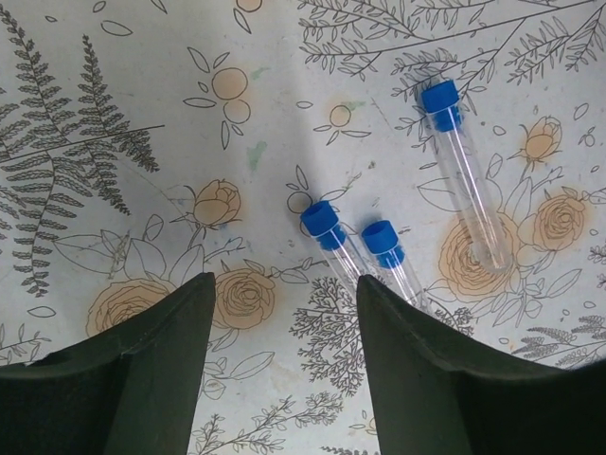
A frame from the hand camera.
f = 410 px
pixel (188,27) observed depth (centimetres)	14
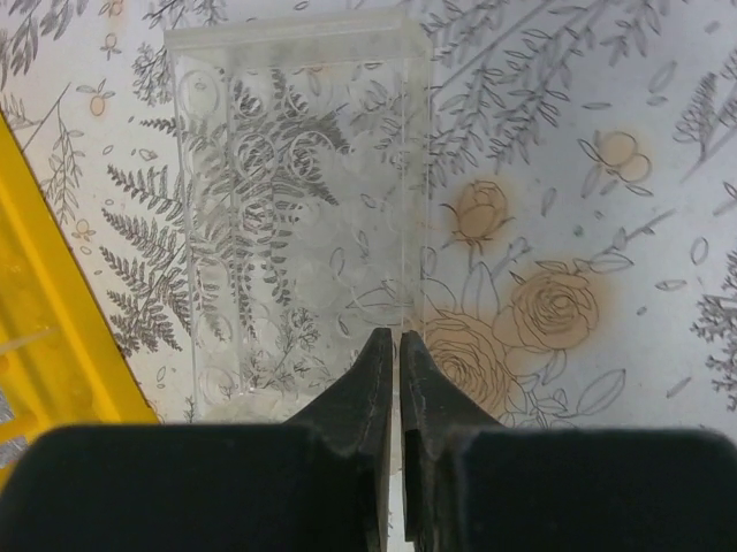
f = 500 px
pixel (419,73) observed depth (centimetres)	16
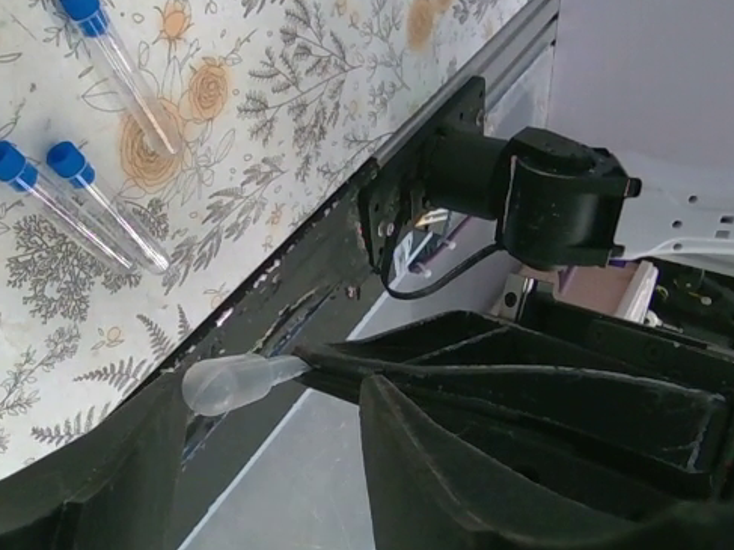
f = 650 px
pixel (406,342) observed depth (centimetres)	24
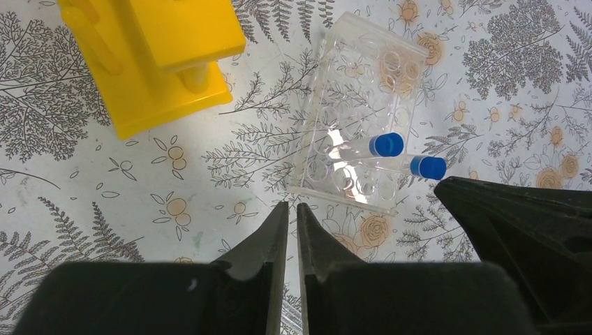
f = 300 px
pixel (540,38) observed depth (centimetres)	32
